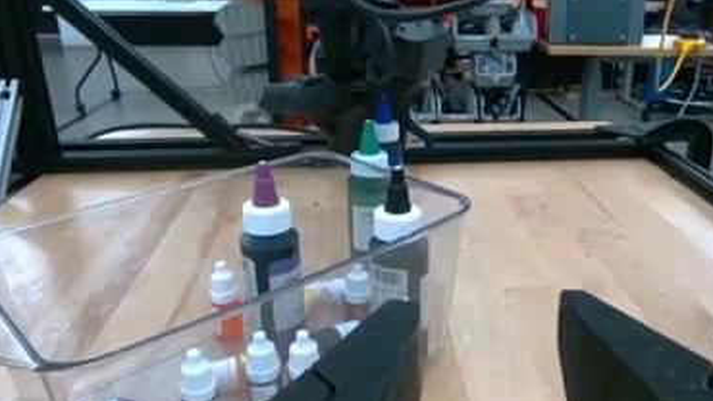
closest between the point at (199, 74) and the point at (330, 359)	The point at (330, 359).
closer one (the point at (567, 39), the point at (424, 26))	The point at (424, 26).
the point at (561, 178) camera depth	682 millimeters.
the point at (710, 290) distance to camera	442 millimeters.
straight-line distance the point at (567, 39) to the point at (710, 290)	1876 millimeters.
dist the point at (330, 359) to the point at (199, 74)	3695 millimeters.
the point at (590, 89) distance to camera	2335 millimeters.
